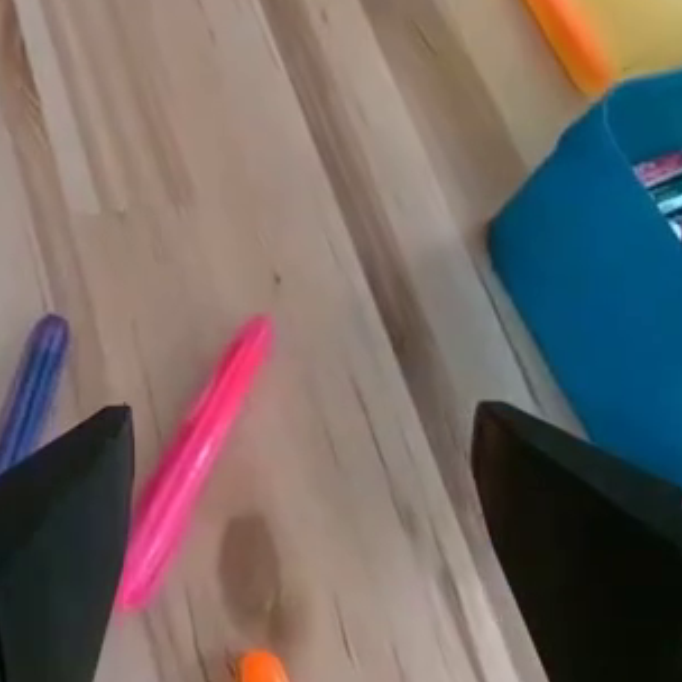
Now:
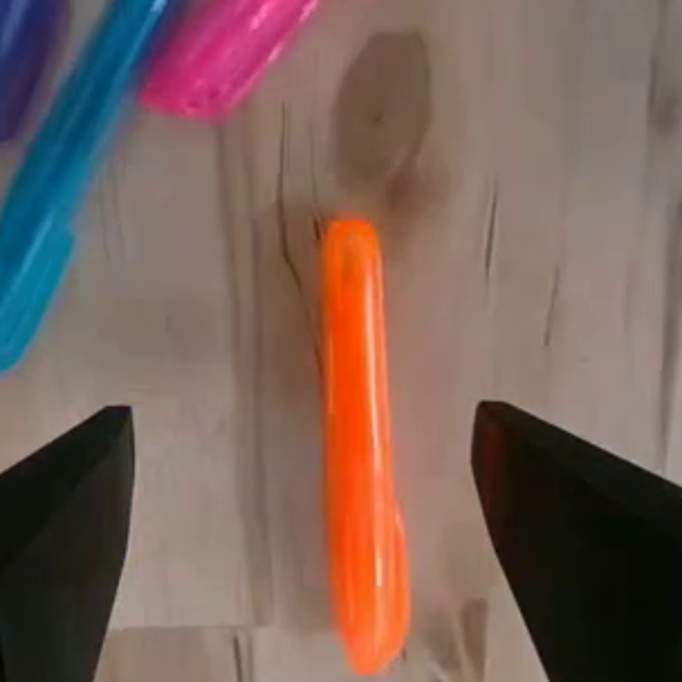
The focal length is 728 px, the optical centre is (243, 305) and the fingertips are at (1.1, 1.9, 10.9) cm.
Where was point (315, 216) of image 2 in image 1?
[227, 659]
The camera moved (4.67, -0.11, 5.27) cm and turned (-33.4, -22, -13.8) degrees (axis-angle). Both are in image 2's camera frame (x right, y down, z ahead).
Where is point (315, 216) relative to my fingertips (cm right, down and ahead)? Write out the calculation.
Same point in image 1: (227, 659)
Lens distortion: small
Without the rotation = (227, 659) rotated by (33.4, 22, 13.8) degrees = (480, 236)
Shift in x = 480 - 315 = 165 px
Pixels from centre = 480 - 243 = 237 px
Depth = (focal length × move right - pixels from centre × move ahead) / shift = (728 × 4.67 - 237 × 5.27) / 165 = (3399.76 - 1248.99) / 165 = 2150.77 / 165 = 13.0 cm
Right of the camera = (x - centre x) × depth / focal length = (315 - 243) × 13.0 / 728 = 1.3 cm
Down from the camera = (y - centre y) × depth / focal length = (216 - 305) × 13.0 / 728 = -1.6 cm
From the fingertips = (right, down, depth) - fingertips = (1.3, -1.6, 13.0) - (1.1, 1.9, 10.9) = (0.2, -3.5, 2.1) cm
Is that point where the fingertips would close? no
